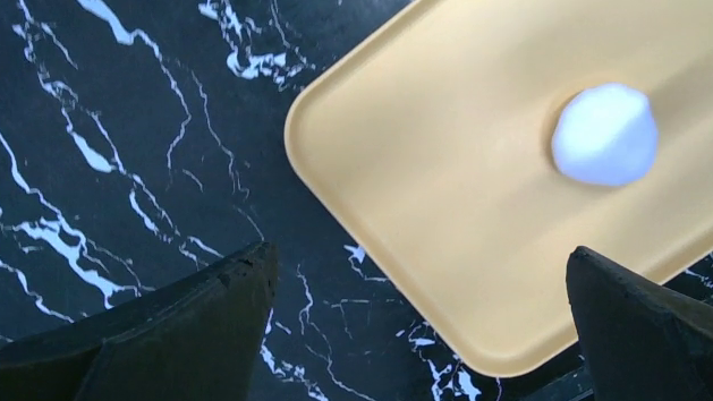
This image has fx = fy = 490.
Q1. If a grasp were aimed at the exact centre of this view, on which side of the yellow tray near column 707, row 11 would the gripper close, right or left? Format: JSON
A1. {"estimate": "left"}

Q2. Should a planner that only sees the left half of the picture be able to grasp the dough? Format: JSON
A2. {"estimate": "no"}

